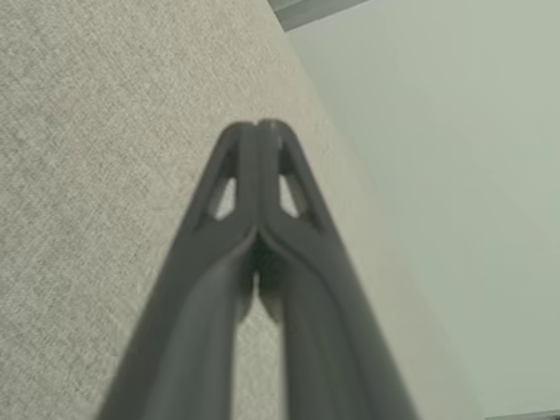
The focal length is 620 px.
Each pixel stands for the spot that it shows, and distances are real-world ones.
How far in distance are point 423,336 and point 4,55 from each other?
48.1cm

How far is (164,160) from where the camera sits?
10.05 inches

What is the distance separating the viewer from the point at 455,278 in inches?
42.74

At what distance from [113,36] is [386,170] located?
0.75 m

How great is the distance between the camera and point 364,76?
0.85 meters

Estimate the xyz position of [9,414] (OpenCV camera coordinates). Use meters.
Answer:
(-0.074, 0.056, 0.174)

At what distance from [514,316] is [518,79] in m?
0.48

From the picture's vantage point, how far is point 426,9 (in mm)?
765

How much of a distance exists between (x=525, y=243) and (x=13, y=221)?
3.132 ft

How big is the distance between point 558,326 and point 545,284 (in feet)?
0.38

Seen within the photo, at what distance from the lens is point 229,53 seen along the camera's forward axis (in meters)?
0.34

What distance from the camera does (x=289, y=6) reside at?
0.78 meters

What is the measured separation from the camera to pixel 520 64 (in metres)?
0.80

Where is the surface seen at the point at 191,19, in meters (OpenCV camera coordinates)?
(-0.045, -0.101, 0.307)

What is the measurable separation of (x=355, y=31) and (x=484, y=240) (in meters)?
0.42

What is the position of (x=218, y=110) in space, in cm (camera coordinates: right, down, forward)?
(-3.1, -5.2, 30.8)

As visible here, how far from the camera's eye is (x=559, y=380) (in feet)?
4.07

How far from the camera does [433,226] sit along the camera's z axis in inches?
39.91
